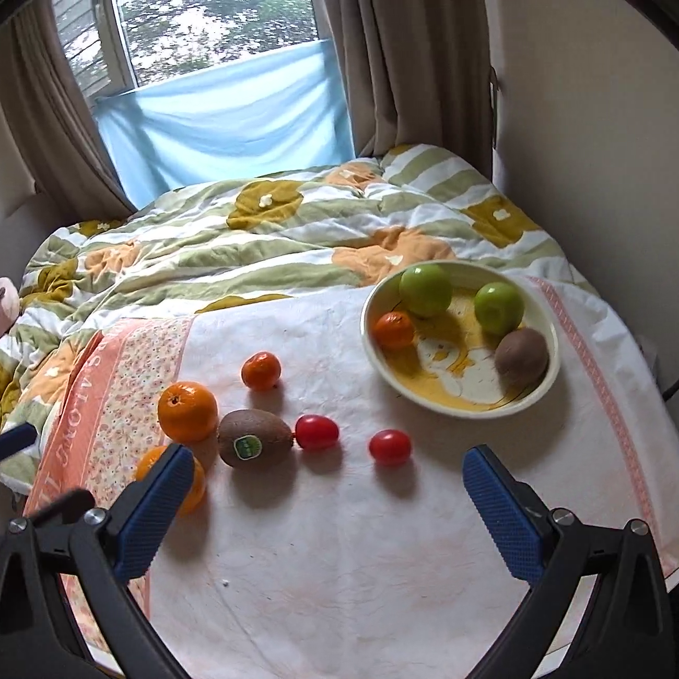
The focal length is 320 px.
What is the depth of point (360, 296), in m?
0.371
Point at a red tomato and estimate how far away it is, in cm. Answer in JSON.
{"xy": [315, 432], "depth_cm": 24.6}
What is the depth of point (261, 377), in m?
0.286
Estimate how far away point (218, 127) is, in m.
1.112
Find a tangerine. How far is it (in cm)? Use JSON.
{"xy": [188, 409], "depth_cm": 25.4}
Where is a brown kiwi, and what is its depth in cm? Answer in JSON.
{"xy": [254, 439], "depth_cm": 23.2}
